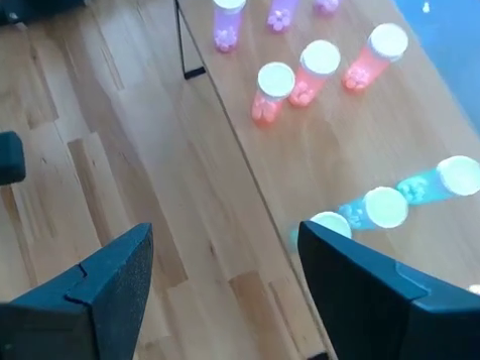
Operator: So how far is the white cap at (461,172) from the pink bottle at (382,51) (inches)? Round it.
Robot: Looks like 4 inches.
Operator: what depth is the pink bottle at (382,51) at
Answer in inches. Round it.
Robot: Looks like 9 inches.
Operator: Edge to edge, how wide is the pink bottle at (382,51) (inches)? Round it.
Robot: I'd put it at 1 inch.
